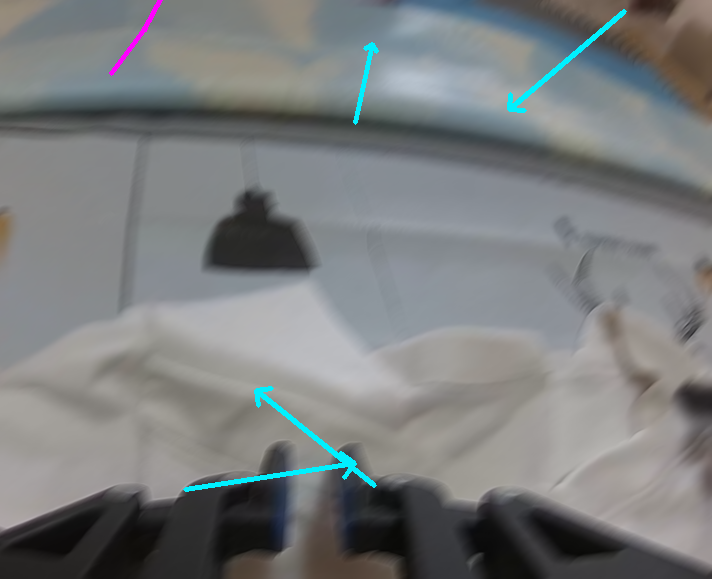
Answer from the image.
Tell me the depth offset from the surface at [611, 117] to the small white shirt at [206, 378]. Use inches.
About -17.2 inches

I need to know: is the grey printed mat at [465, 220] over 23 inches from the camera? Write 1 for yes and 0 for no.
0

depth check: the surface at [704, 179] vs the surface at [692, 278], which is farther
The surface at [704, 179]

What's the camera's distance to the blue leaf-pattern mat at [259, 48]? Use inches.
About 16.1 inches

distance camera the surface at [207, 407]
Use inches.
About 6.7 inches

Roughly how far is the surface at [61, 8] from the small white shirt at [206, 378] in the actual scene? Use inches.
About 18.2 inches

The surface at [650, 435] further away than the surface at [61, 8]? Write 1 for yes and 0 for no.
0

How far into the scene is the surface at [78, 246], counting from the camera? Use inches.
About 9.2 inches

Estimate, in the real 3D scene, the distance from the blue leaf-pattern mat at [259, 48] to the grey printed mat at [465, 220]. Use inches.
About 9.4 inches

